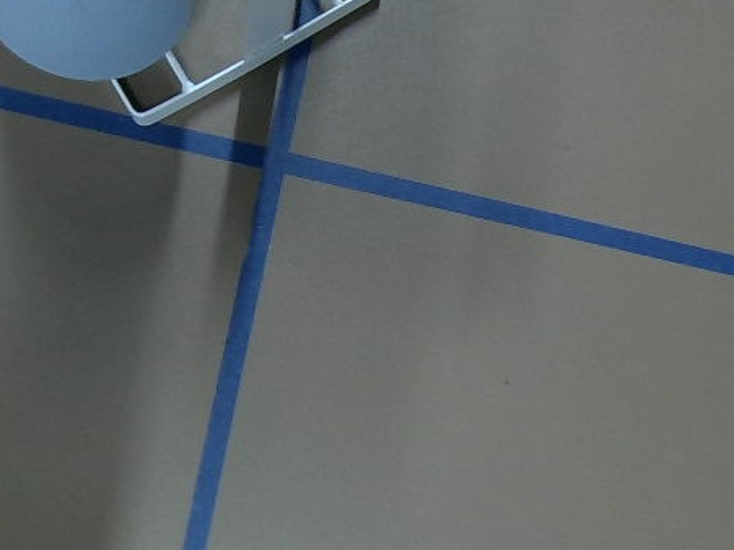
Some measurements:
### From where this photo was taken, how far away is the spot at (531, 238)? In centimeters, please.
36.0 cm.

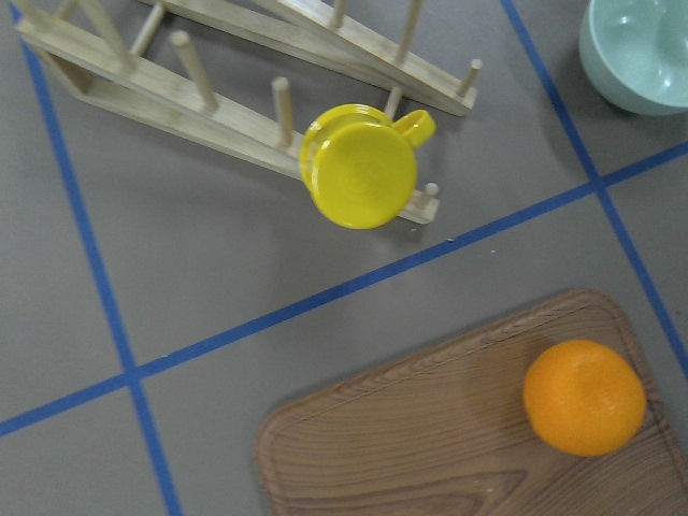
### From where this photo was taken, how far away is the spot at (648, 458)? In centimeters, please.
37.0 cm.

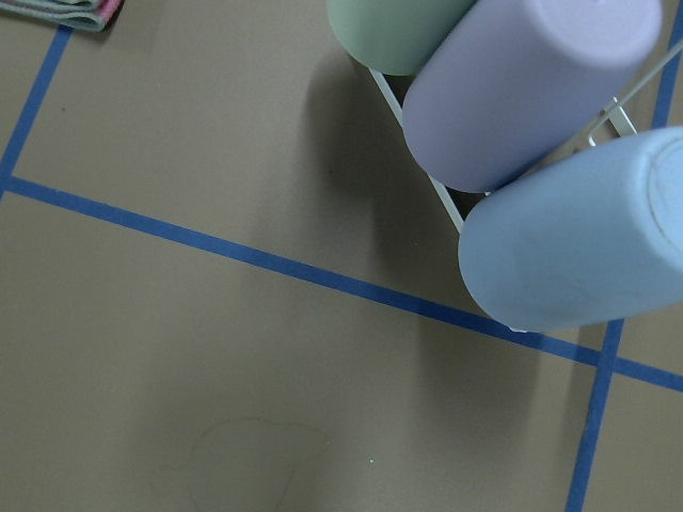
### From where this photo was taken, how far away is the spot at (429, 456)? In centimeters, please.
29.7 cm.

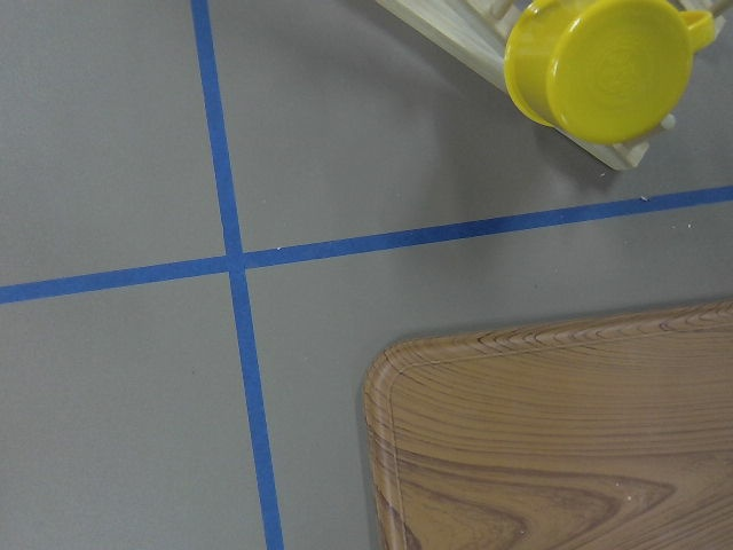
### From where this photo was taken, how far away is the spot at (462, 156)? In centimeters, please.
33.6 cm.

